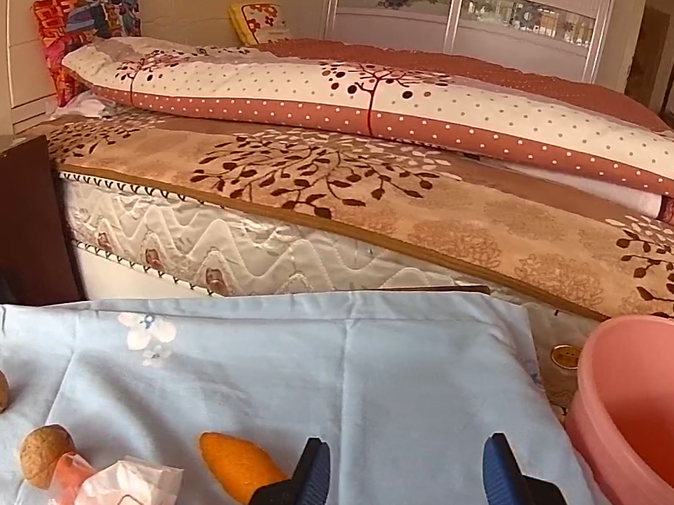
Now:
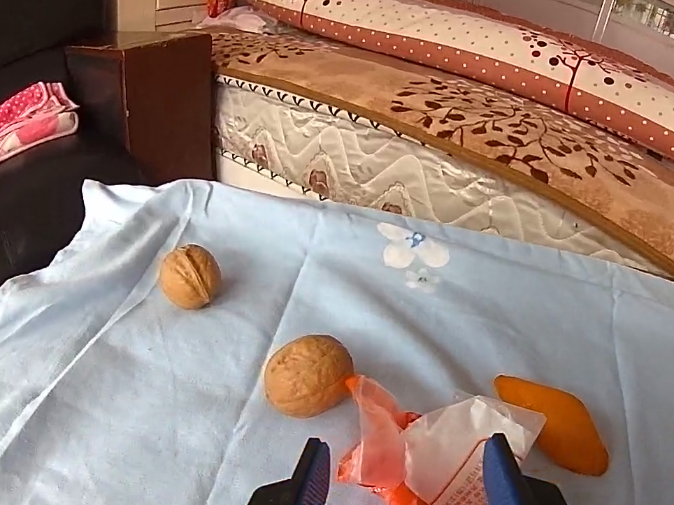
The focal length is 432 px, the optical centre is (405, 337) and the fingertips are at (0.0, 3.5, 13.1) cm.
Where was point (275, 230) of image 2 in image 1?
[50, 337]
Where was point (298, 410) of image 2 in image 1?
[39, 484]
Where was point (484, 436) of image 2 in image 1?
[126, 493]
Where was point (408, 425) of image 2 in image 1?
[79, 489]
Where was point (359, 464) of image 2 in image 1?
out of view
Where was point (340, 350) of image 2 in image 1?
[58, 435]
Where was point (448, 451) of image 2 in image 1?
out of view
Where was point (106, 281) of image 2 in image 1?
out of view
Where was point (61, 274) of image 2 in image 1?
out of view
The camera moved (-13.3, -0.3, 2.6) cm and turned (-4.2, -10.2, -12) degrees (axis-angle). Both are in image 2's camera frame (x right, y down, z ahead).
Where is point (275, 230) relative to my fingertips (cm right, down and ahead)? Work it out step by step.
In image 1: (50, 337)
Lens distortion: too large to triangulate
Estimated depth: about 26.0 cm
Right of the camera: about -8.3 cm
Down from the camera: about -6.8 cm
Offset = (right, down, depth) - fingertips = (-8.3, -6.8, 26.0) - (0.0, 3.5, 13.1) = (-8.3, -10.3, 12.9) cm
Is that point where the fingertips would close? no
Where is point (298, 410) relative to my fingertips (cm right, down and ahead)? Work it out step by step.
In image 1: (39, 484)
Lens distortion: too large to triangulate
Estimated depth: about 17.0 cm
Right of the camera: about -4.4 cm
Down from the camera: about 3.0 cm
Offset = (right, down, depth) - fingertips = (-4.4, 3.0, 17.0) - (0.0, 3.5, 13.1) = (-4.4, -0.5, 3.9) cm
Is that point where the fingertips would close? no
